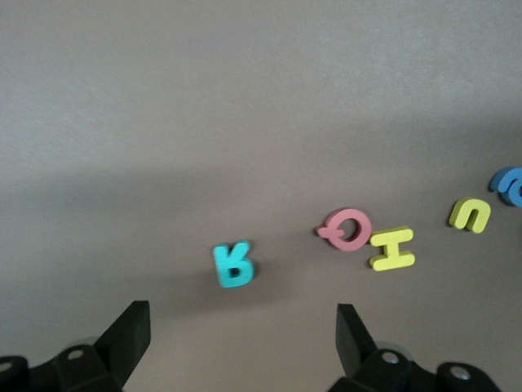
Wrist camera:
If a sideways scanning beam hits the pink letter at 346,229 after the teal letter at 234,264, is it travelling toward the right or left?
=> right
Which way in the image would the teal letter at 234,264 need to slide to cover the pink letter at 346,229, left or right?
=> right
